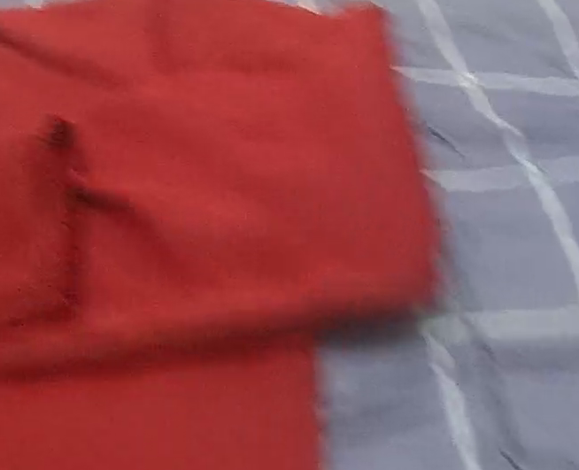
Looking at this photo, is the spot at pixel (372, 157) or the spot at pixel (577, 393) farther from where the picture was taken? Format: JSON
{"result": "spot at pixel (372, 157)"}
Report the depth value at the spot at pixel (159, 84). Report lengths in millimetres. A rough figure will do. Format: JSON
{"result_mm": 276}
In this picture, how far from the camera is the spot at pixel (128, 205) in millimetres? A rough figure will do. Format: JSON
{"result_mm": 235}
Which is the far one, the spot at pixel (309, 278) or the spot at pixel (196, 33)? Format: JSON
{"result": "spot at pixel (196, 33)"}
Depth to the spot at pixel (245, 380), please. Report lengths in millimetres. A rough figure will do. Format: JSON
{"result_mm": 199}
